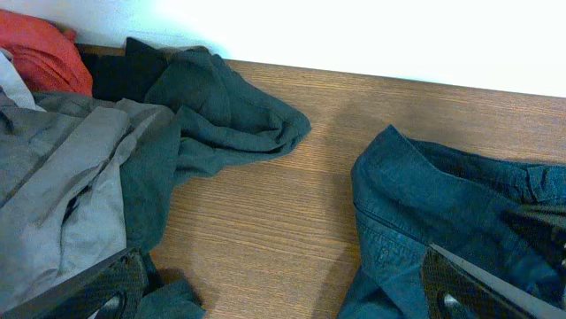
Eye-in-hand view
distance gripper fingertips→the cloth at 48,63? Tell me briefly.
From the fingertips, the distance to the cloth at 48,63 comes to 17.1 inches.
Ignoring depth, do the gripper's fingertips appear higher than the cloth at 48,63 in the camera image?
No.
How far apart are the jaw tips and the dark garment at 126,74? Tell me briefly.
The dark garment at 126,74 lies roughly 15.0 inches from the fingertips.
